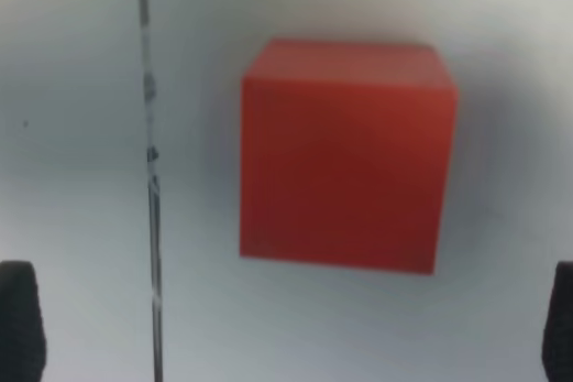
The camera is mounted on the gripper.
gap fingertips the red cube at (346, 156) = 0.025 meters
